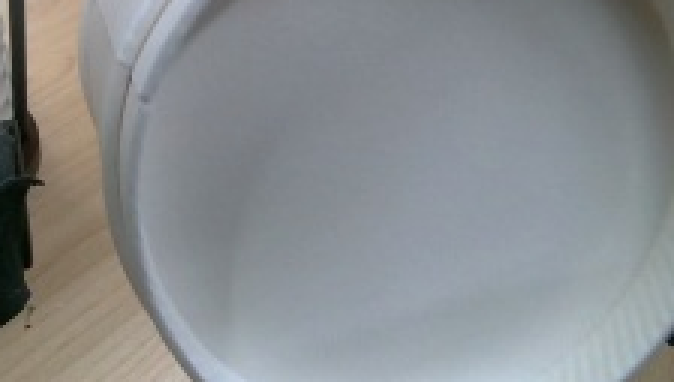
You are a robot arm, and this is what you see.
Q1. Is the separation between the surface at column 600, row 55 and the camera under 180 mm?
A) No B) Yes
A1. B

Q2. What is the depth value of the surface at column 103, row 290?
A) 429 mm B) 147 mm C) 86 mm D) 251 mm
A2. D

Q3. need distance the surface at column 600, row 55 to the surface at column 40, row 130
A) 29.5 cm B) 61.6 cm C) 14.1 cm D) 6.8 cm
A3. A

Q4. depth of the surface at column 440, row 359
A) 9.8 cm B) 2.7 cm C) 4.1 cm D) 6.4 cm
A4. A

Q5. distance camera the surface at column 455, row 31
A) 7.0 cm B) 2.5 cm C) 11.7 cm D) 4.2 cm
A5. A

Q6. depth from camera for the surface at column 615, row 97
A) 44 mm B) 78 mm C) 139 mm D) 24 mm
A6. B

